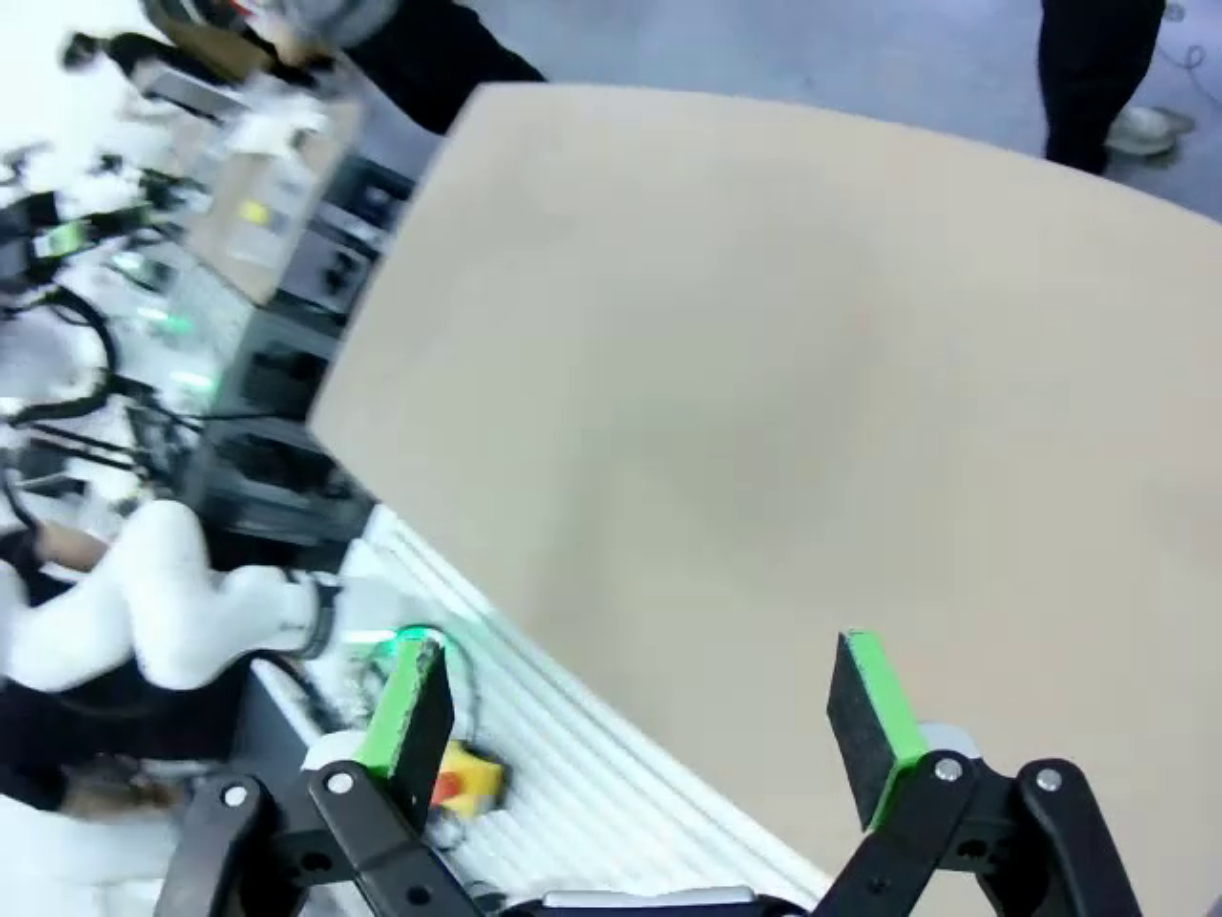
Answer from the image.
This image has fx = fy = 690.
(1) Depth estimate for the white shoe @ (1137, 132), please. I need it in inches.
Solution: 39.9 in.
